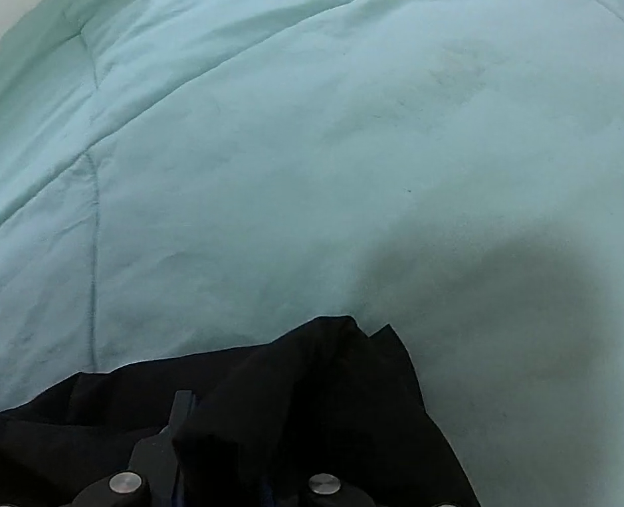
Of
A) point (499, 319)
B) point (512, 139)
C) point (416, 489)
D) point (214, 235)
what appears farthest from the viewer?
point (214, 235)

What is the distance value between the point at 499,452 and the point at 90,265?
0.229 m

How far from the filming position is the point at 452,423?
119mm

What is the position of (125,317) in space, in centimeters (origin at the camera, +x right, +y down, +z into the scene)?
(-9.4, 3.2, 19.0)

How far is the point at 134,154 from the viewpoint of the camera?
0.252m

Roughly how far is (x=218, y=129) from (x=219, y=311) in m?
0.115

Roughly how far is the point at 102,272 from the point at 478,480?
0.211 meters

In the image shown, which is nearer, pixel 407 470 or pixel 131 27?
pixel 407 470

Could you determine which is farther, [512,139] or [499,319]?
[512,139]

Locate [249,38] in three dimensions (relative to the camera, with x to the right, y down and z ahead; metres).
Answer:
(-0.037, -0.155, 0.262)

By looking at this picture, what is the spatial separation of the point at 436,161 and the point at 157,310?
145 mm

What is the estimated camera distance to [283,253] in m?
0.174

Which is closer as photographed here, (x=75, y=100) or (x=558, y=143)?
(x=558, y=143)

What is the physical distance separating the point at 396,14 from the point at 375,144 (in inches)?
4.35

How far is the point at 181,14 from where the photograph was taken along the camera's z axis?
12.31 inches

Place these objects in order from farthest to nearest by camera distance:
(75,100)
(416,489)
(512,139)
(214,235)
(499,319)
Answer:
(75,100) > (214,235) > (512,139) > (499,319) > (416,489)

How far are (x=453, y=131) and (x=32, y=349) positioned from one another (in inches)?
10.36

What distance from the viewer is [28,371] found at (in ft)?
0.647

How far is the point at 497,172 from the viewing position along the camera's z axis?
155 mm

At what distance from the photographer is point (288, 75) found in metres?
0.229

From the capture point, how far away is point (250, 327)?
0.532 ft

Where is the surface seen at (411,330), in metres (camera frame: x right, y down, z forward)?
(0.035, 0.026, 0.139)

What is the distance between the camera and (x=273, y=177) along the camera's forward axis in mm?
197
